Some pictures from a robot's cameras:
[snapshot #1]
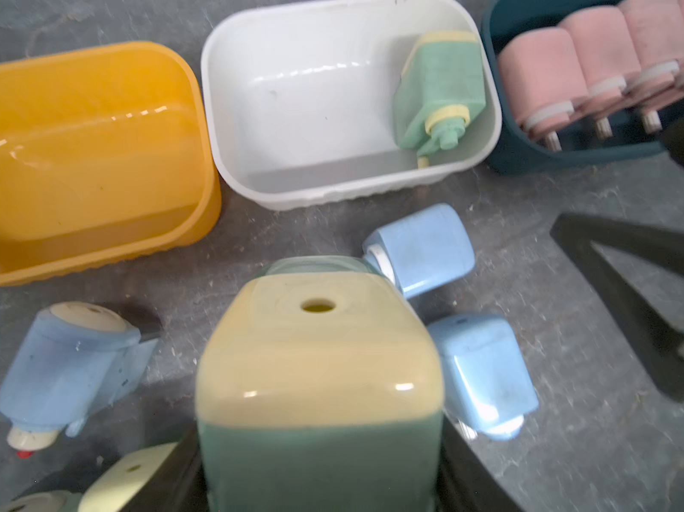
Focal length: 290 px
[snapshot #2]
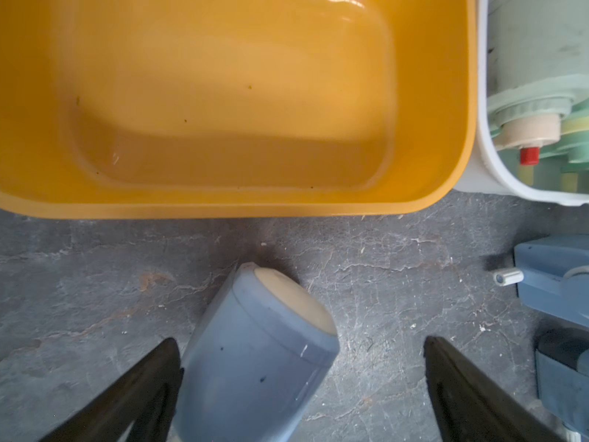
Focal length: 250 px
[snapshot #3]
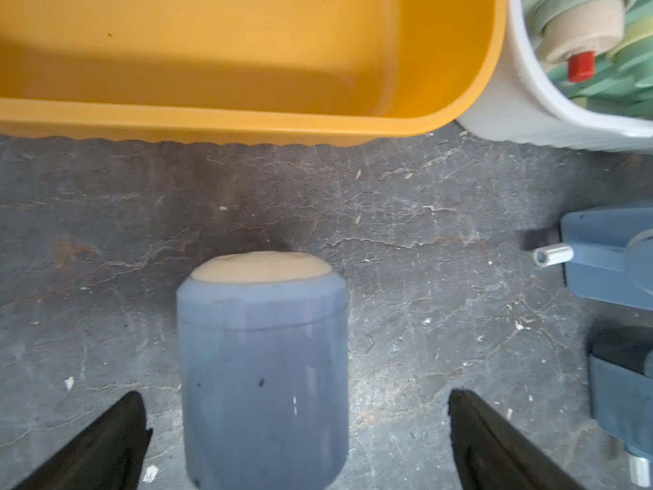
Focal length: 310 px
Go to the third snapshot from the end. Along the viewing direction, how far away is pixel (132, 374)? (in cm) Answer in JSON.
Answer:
{"result_cm": 22.2}
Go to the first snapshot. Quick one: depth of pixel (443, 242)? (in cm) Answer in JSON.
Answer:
{"result_cm": 21.6}
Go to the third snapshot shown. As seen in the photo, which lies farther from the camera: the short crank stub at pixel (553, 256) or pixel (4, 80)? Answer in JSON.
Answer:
{"result": "short crank stub at pixel (553, 256)"}
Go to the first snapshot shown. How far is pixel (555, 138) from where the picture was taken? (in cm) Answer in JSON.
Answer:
{"result_cm": 26.4}
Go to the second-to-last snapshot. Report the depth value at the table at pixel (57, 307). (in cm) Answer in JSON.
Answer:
{"result_cm": 15.2}
